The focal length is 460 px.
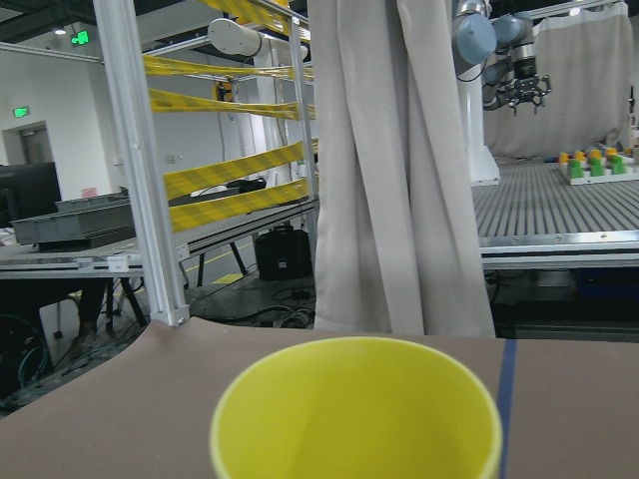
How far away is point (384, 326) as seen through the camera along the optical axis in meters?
1.026

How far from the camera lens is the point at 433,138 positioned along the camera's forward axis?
34.68 inches

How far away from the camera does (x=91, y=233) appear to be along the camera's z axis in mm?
1662

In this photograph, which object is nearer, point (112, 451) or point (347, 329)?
point (112, 451)

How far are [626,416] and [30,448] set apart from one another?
422 millimetres

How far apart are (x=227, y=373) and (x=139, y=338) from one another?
161 millimetres

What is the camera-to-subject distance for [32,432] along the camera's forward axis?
0.372 meters

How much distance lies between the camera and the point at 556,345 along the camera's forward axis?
1.318 feet

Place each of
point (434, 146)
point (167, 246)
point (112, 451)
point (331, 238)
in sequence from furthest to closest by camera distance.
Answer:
1. point (331, 238)
2. point (434, 146)
3. point (167, 246)
4. point (112, 451)

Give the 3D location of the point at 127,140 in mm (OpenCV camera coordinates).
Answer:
(-216, -115, 521)

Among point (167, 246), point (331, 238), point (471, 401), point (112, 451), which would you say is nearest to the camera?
point (471, 401)

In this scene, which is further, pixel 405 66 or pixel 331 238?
pixel 331 238

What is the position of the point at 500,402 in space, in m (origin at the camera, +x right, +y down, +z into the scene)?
(0.128, 0.113, 0.328)

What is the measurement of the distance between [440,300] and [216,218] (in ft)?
3.361

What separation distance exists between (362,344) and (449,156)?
769mm

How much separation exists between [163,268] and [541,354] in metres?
0.411

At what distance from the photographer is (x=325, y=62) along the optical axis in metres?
0.972

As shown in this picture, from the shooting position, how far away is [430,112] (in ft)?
2.871

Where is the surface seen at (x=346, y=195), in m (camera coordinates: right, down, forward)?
(0.059, -0.102, 1.009)

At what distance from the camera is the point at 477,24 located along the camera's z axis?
3.734 feet

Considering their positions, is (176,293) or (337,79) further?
(337,79)

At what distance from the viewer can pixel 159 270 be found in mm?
553
